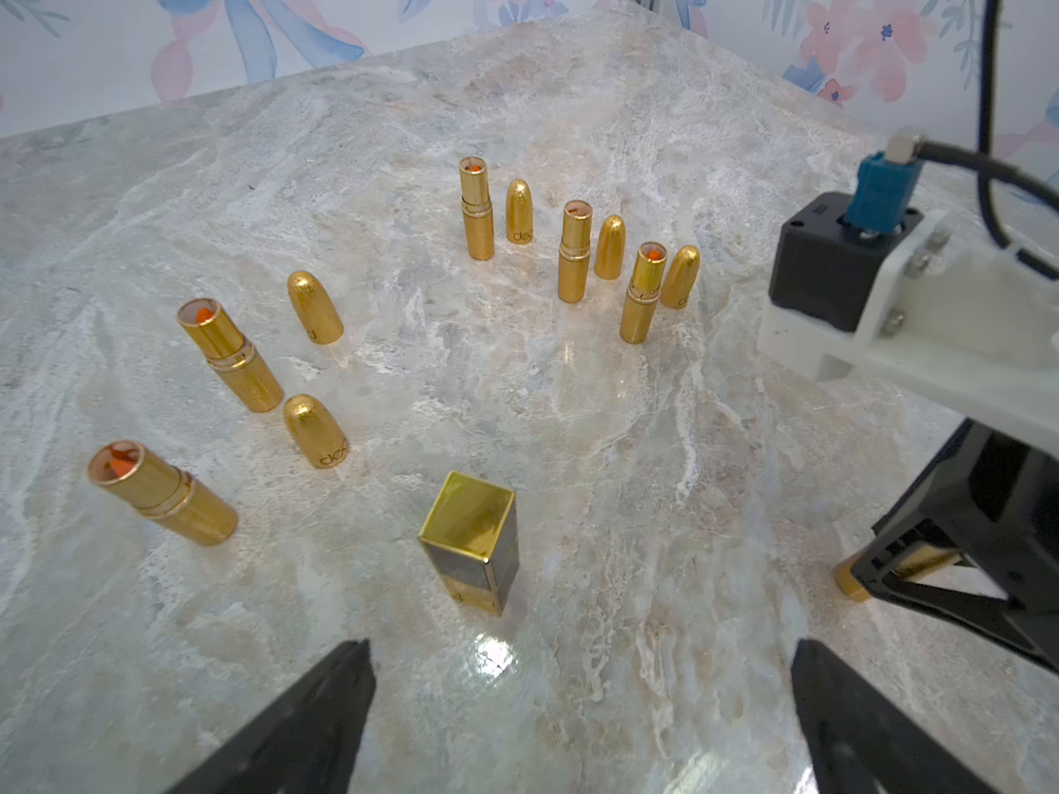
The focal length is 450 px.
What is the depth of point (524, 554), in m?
0.209
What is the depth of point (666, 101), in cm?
47.4
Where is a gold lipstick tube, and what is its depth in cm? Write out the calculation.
Location: (161, 490)
Edges: (97, 453), (230, 533)
Apparent size = √((230 − 97)² + (533 − 453)²) = 155 px
True size ≈ 5.8 cm
Depth = focal length × true size ÷ apparent size = 450 × 5.8 ÷ 155 = 16.8 cm
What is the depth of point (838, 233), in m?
0.128
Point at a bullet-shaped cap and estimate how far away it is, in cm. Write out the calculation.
Location: (315, 432)
Edges: (292, 397), (337, 464)
Apparent size = √((337 − 292)² + (464 − 397)²) = 81 px
True size ≈ 3.9 cm
Depth = focal length × true size ÷ apparent size = 450 × 3.9 ÷ 81 = 21.7 cm
